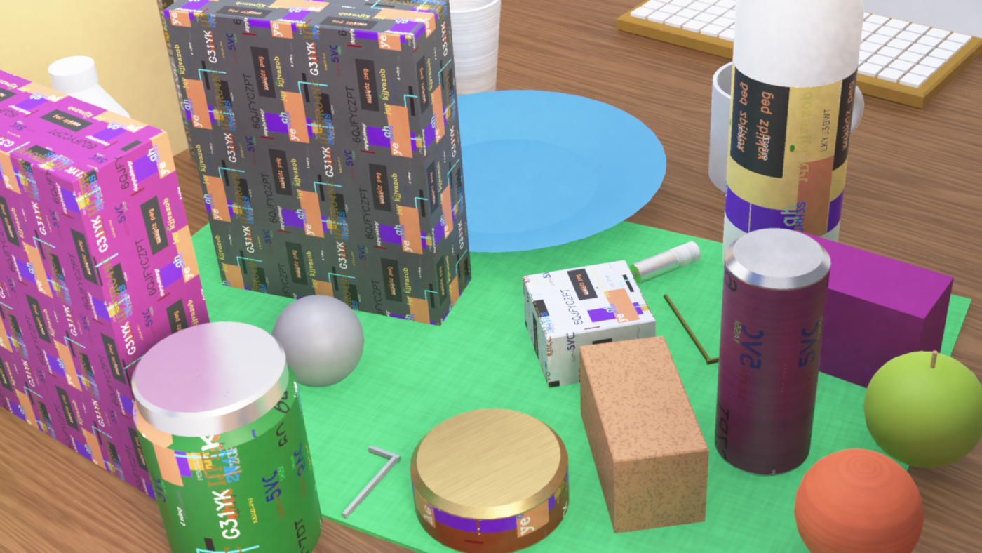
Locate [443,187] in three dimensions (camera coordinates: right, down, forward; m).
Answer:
(-0.030, -0.056, 0.807)

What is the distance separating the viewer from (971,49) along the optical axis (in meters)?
1.106

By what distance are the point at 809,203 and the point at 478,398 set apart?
0.243 metres

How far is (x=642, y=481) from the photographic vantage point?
2.169ft

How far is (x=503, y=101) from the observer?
3.480 feet

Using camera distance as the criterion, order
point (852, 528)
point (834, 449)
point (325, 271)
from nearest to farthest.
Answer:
point (852, 528), point (834, 449), point (325, 271)

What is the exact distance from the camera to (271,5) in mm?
773

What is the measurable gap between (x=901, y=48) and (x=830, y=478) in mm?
598

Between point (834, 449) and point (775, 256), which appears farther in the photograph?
point (834, 449)

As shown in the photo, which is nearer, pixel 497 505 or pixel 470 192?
pixel 497 505

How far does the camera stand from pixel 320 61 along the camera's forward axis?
2.482ft

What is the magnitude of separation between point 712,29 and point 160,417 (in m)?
0.725

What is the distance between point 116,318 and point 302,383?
157 millimetres

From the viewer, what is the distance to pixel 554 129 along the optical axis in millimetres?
1036

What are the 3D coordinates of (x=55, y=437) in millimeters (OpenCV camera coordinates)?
(-261, 96, 768)

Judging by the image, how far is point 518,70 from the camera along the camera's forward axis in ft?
3.790

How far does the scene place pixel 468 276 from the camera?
2.875 ft

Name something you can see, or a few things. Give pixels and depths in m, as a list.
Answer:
- box [642, 435]: 0.666 m
